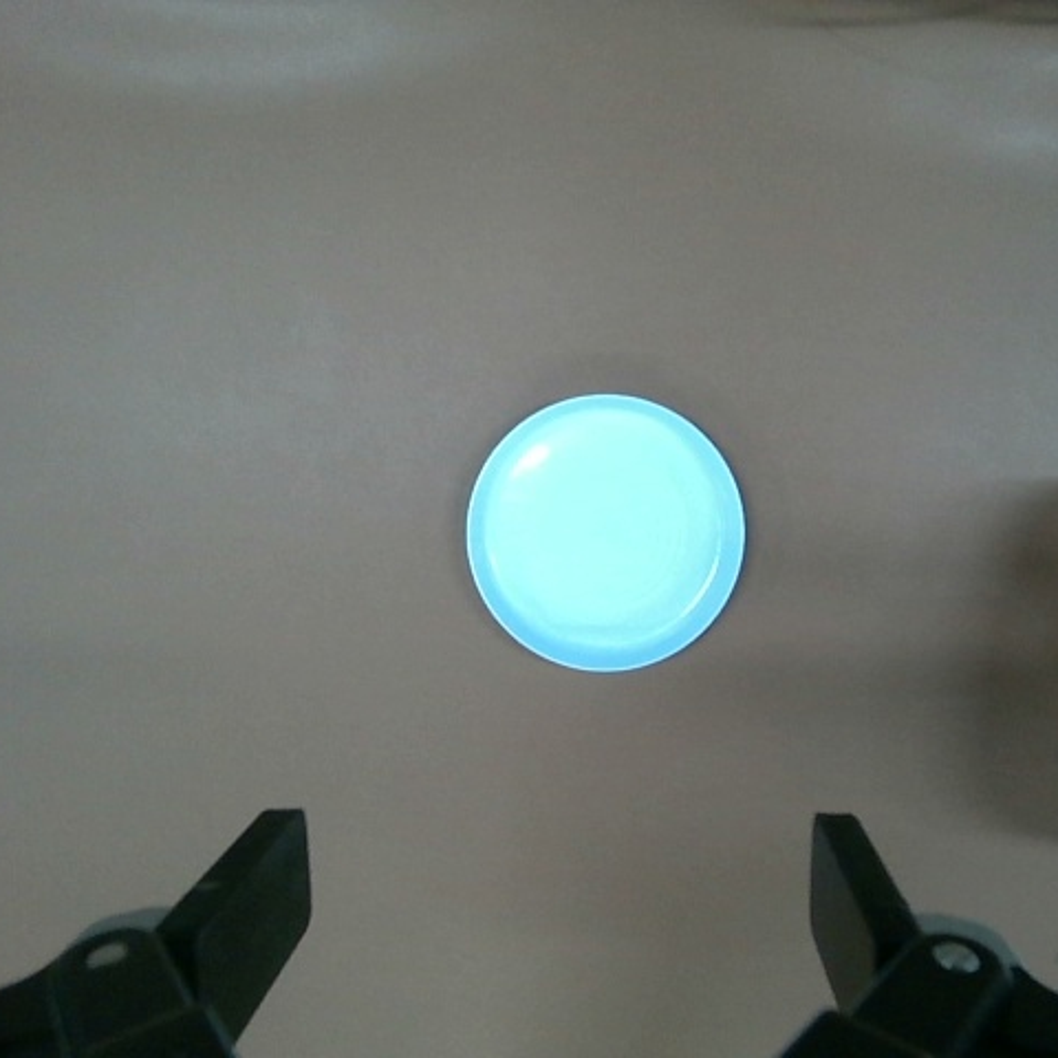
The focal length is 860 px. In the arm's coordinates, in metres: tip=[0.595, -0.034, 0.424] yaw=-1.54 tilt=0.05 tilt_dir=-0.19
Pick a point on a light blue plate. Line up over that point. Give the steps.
Light blue plate: at (607, 532)
Going straight down, the gripper lands at: (592, 605)
Offset right in the picture ≈ 0.011 m
Offset up in the picture ≈ 0.051 m
Picture right, in the arm's axes = (cos(yaw), sin(yaw)) = (cos(-1.54), sin(-1.54)) = (0.031, -1.000)
Picture up, in the arm's axes = (-sin(yaw), cos(yaw)) = (1.000, 0.031)
Move = offset right × picture right + offset up × picture up = 0.011 × (0.031, -1.000) + 0.051 × (1.000, 0.031) = (0.051, -0.009) m
Target = tip + move = (0.595, -0.034) + (0.051, -0.009) = (0.646, -0.043) m
Length of the move = √(0.051² + (-0.009)²) = 0.052 m
Already lined up (within 0.02 m)? 0.052 ≥ 0.02, so no
